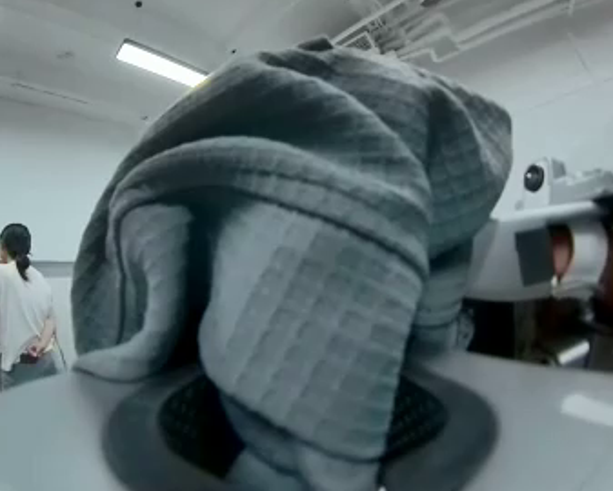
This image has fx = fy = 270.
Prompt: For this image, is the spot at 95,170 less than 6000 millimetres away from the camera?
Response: yes

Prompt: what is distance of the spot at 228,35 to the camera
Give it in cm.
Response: 209.3

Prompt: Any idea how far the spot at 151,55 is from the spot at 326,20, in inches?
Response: 67.4

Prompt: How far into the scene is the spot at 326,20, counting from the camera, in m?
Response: 2.121

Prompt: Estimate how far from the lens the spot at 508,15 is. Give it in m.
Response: 1.465

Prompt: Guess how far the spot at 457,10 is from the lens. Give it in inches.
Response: 75.6

